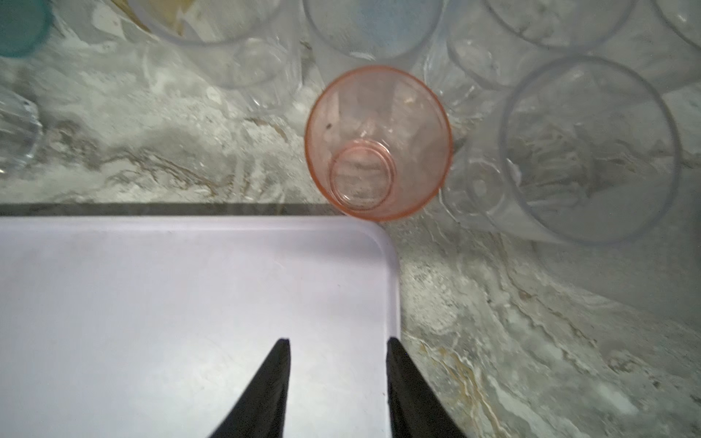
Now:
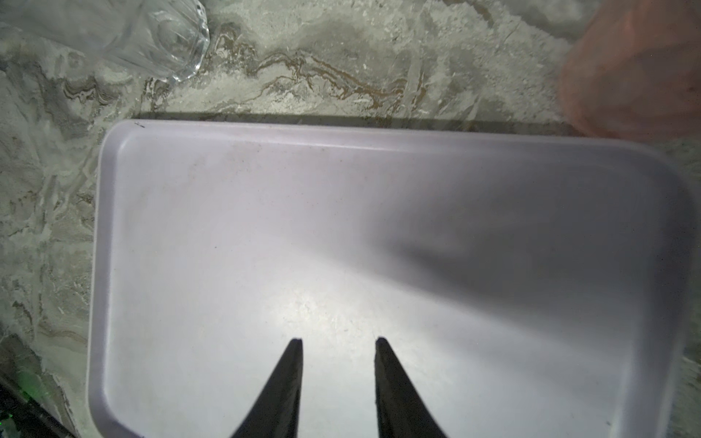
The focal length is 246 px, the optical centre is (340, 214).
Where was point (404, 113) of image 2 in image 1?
[235, 199]
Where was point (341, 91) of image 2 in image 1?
[183, 183]
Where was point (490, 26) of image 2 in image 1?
[286, 142]
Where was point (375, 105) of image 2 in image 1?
[212, 194]
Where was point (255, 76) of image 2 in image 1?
[98, 169]
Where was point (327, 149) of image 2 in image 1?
[173, 231]
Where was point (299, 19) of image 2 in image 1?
[140, 124]
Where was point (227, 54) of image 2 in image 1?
[64, 148]
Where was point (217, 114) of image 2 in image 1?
[54, 205]
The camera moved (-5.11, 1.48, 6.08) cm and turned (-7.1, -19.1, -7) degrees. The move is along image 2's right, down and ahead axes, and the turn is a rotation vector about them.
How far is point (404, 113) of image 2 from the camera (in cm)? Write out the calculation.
Same point in image 1: (235, 199)
Lens distortion: small
Corrected for the turn = (235, 199) rotated by (7.1, 19.1, 7) degrees = (326, 163)
Shift in x = 326 - 404 = -78 px
Pixels from centre = 326 - 340 = -14 px
Depth = (focal length * move right - pixels from centre * move ahead) / shift = (246 * (-5.11) - (-14) * 6.08) / (-78) = (-1257.06 - (-85.12)) / (-78) = -1171.94 / (-78) = 15.0 cm
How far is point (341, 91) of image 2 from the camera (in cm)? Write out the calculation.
Same point in image 1: (183, 183)
Lens distortion: small, but non-square pixels can throw off triangulation
Depth ~ 16.1 cm
